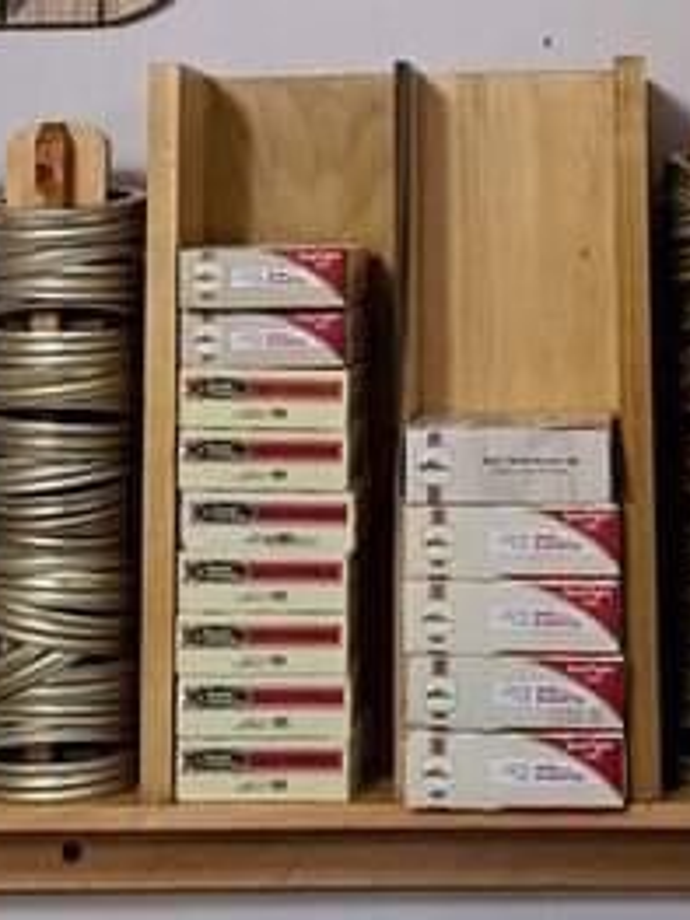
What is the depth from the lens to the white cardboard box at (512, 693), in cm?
81.2
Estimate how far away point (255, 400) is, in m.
0.825
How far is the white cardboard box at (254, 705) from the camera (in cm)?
82.6
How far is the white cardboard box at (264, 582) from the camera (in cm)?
82.7
